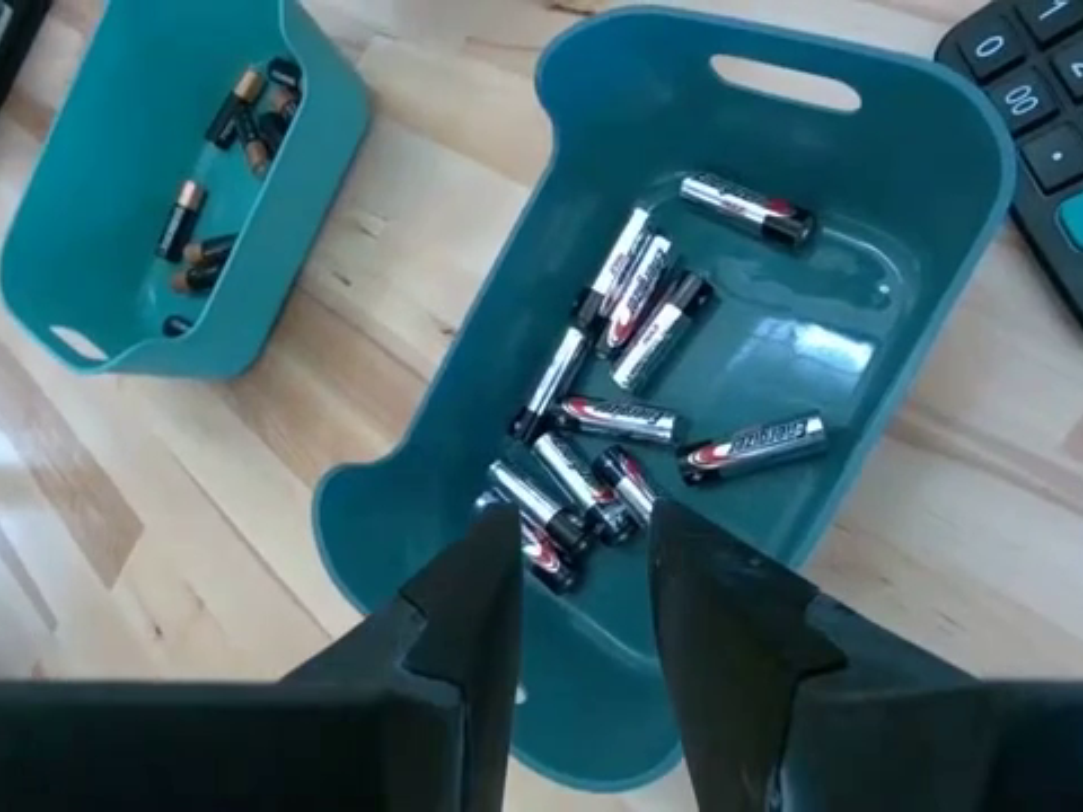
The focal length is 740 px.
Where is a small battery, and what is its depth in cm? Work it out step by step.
Position in the image: (784, 440)
Edges: (681, 466), (825, 430)
Size in pixels = sqrt((825 - 681)**2 + (466 - 430)**2) = 148 px
Actual size ~ 4.7 cm
Distance = focal length * actual size / size in pixels = 740 * 4.7 / 148 = 23.5 cm
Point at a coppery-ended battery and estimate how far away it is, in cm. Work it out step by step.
Position in the image: (177, 233)
Edges: (167, 257), (196, 184)
Size in pixels = sqrt((196 - 167)**2 + (257 - 184)**2) = 79 px
Actual size ~ 4.6 cm
Distance = focal length * actual size / size in pixels = 740 * 4.6 / 79 = 43.1 cm
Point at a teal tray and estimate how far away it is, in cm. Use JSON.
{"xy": [91, 301], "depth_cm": 41.3}
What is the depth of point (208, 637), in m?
0.37
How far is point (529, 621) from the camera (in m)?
0.27
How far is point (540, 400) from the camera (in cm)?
28.5
